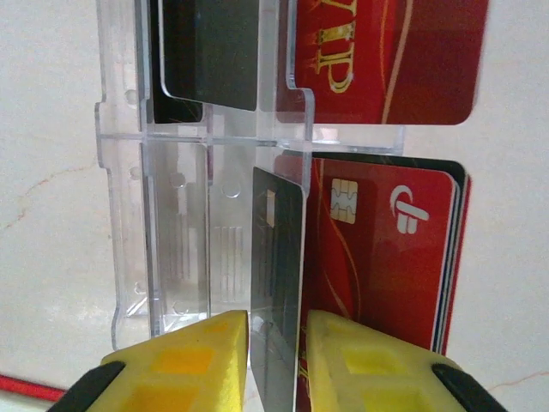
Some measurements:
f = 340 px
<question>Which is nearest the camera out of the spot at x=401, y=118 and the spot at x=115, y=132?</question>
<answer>The closer one is the spot at x=401, y=118.</answer>
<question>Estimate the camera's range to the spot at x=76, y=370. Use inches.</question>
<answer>That's 7.5in.</answer>
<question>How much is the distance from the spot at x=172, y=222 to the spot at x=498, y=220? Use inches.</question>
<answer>They're about 7.3in apart.</answer>
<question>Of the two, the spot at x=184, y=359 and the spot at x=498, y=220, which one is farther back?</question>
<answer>The spot at x=498, y=220, it's more distant.</answer>
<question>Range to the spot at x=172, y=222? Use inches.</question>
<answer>Estimated at 6.9in.</answer>
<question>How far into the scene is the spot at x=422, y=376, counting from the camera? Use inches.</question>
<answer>2.4in, roughly.</answer>
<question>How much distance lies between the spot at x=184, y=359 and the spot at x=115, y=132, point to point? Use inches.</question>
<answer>About 5.1in apart.</answer>
